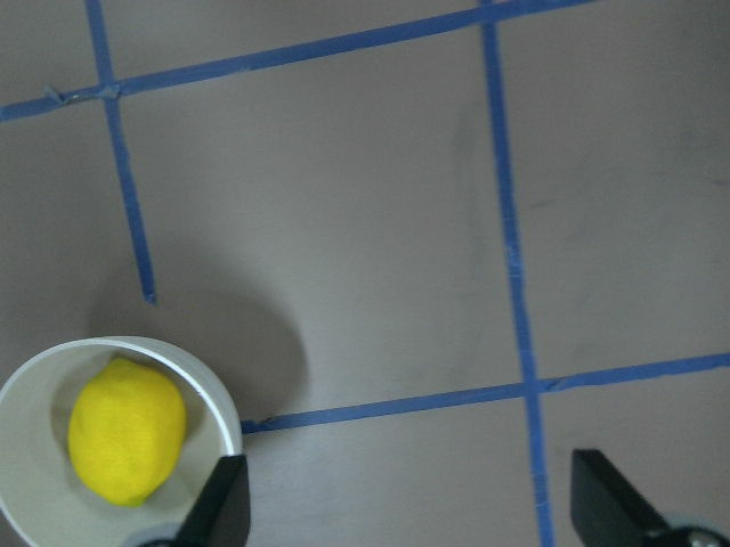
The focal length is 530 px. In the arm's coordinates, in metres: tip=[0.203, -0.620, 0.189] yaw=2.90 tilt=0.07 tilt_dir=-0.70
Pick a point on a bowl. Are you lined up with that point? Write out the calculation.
Bowl: at (222, 401)
Where the gripper would land: (405, 336)
Offset right in the image ≈ -0.108 m
Offset up in the image ≈ -0.027 m
Image right, in the arm's axes = (cos(yaw), sin(yaw)) = (cos(2.90), sin(2.90)) = (-0.971, 0.239)
Image up, in the arm's axes = (-sin(yaw), cos(yaw)) = (-0.239, -0.971)
Move = offset right × image right + offset up × image up = -0.108 × (-0.971, 0.239) + (-0.027) × (-0.239, -0.971) = (0.111, 0.000) m
Goal = tip + move = (0.203, -0.620) + (0.111, 0.000) = (0.314, -0.620) m
Length of the move = √(0.111² + 0.000²) = 0.111 m
Lined up (within 0.02 m)? 0.111 ≥ 0.02, so no
